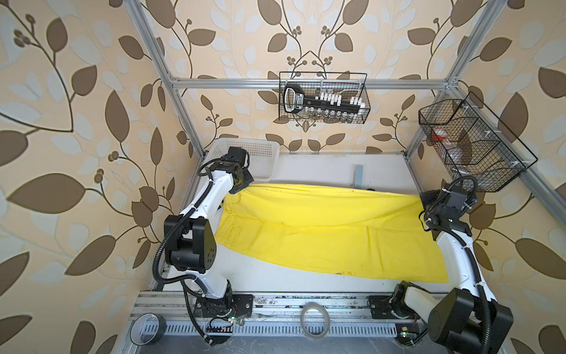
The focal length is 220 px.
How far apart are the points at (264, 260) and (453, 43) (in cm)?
110.7
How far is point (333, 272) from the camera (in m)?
0.833
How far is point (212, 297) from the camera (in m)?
0.633
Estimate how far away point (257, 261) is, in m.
0.857
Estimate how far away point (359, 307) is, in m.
0.764
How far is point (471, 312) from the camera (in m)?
0.394
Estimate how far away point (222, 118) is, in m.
1.092
